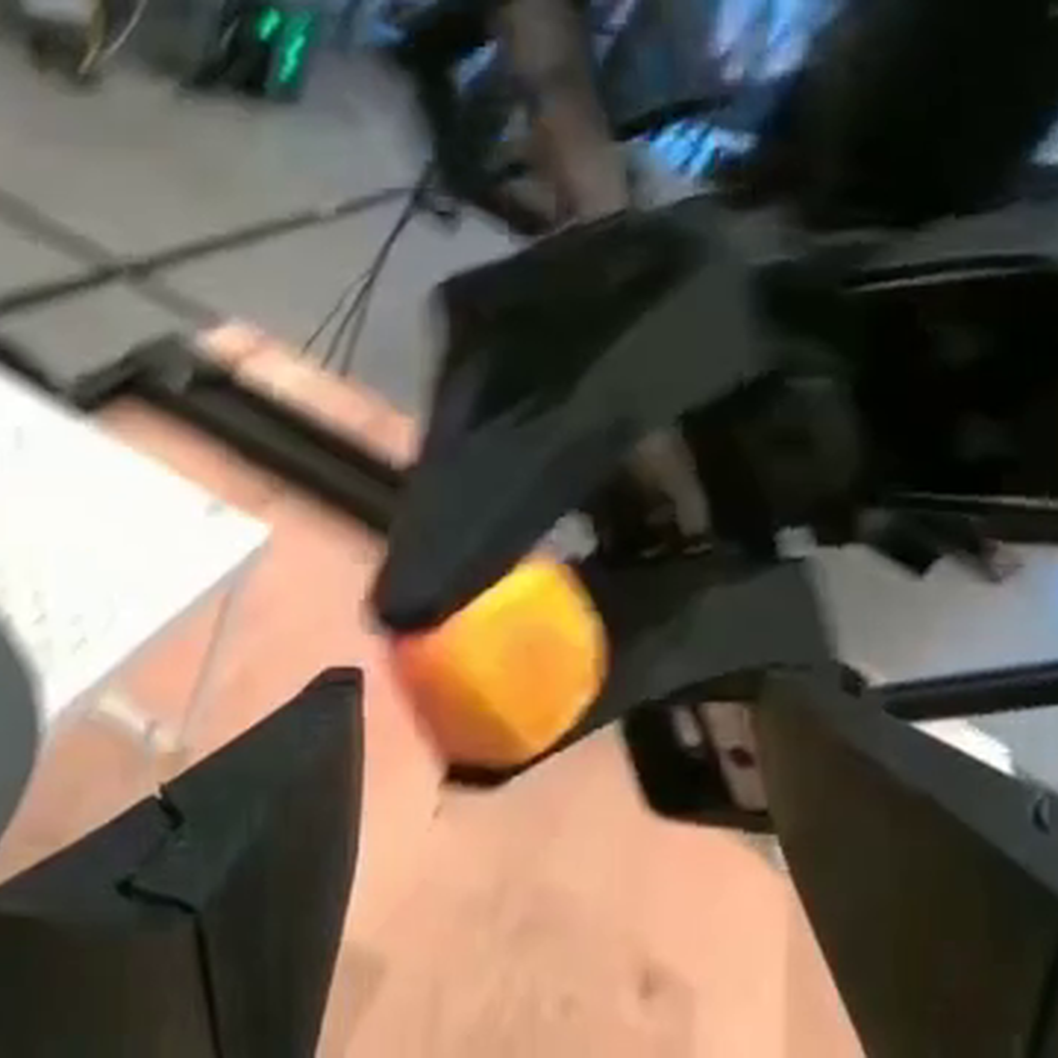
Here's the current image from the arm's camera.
Input: What does the small orange-yellow fruit at (504, 671) measure across? Give it in meters.
Output: 0.027 meters
Input: Distance of the small orange-yellow fruit at (504, 671) from the lens? Give it in meters.
Output: 0.125 meters
